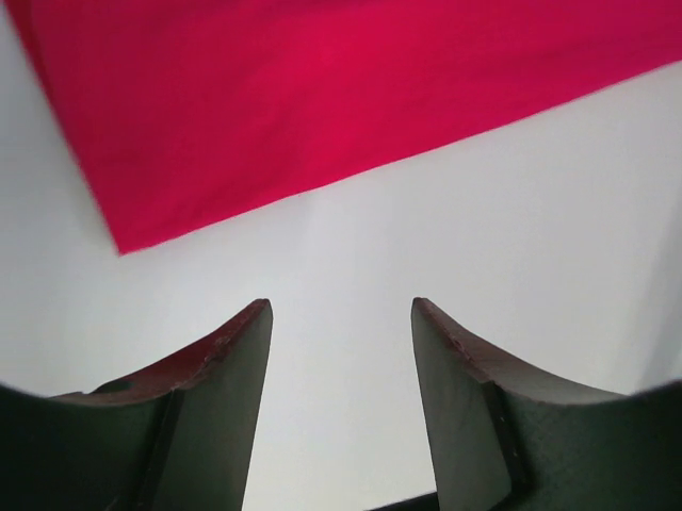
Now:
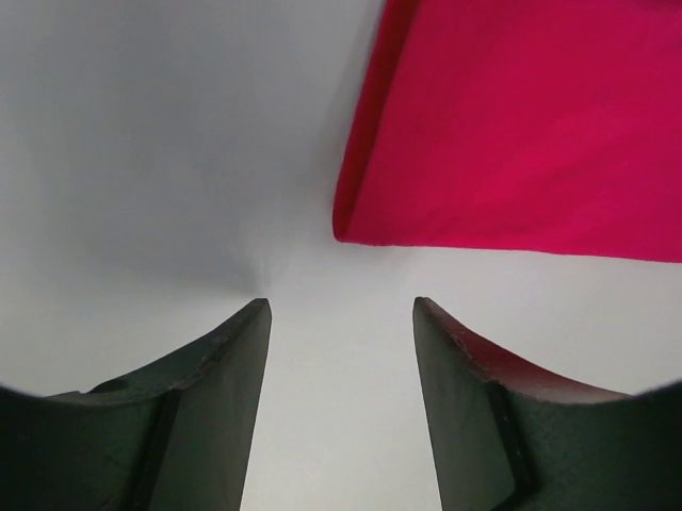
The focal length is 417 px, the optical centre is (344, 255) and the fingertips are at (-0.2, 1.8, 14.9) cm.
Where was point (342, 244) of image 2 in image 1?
[120, 258]
